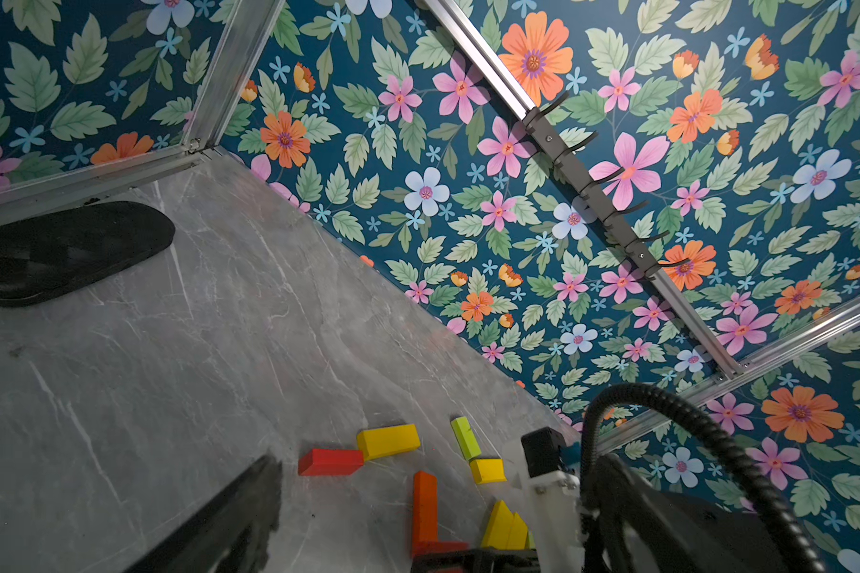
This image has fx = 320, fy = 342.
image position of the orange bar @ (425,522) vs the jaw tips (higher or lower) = lower
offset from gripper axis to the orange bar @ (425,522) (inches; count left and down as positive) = 1, 12
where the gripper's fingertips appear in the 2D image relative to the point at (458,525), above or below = above
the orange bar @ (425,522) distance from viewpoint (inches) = 15
